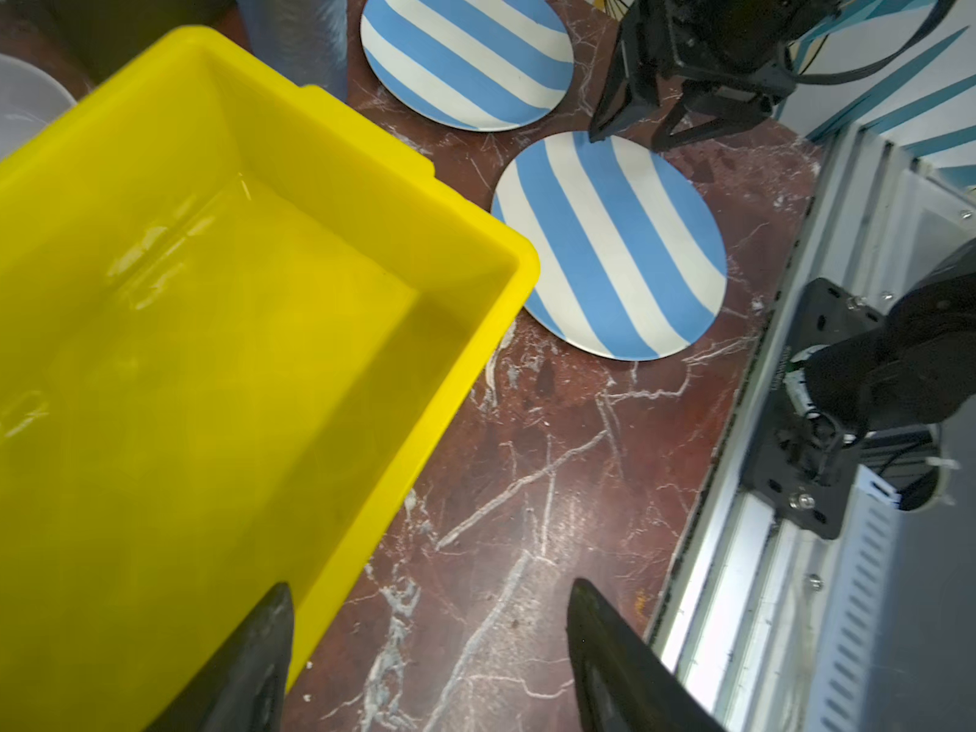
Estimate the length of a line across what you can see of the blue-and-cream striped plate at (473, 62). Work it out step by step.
Physical size: about 19.3 cm
Edge pixels: (371, 65), (573, 65)
Size in pixels = 573 - 371 = 202 px
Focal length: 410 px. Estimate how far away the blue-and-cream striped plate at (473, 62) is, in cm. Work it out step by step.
Depth = focal length * physical size / size in pixels = 410 * 19.3 / 202 = 39.2 cm
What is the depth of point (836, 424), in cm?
29.0
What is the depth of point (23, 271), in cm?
22.7
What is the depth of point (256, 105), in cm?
25.2
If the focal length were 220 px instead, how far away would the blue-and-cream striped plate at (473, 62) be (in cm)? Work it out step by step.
Depth = focal length * physical size / size in pixels = 220 * 19.3 / 202 = 21.0 cm
